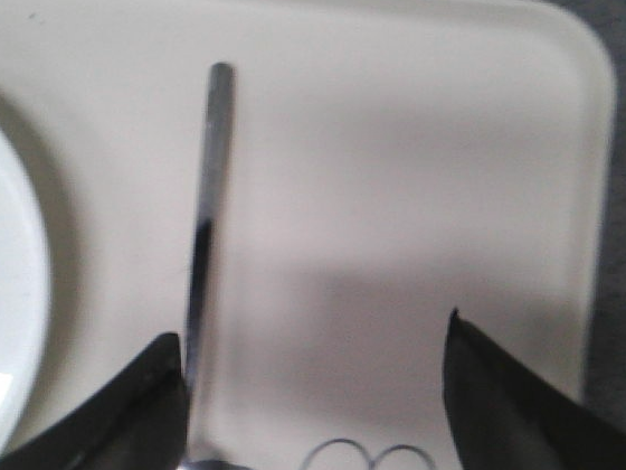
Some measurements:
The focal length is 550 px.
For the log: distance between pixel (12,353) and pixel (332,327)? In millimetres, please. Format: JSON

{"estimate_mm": 110}

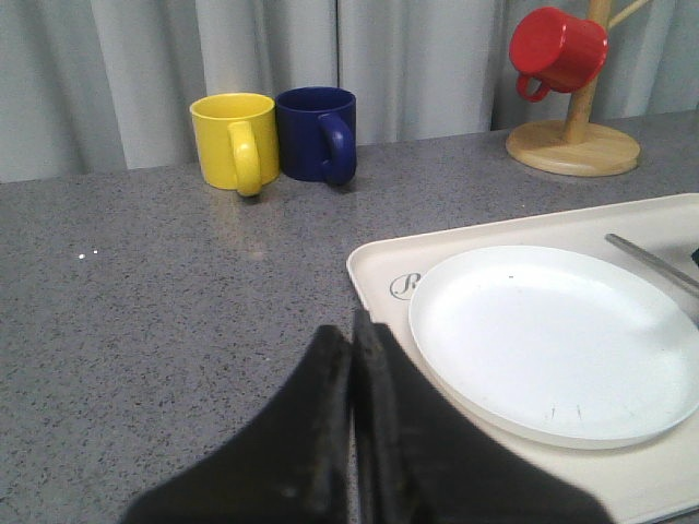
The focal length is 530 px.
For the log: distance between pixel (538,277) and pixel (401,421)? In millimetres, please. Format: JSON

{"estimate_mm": 372}

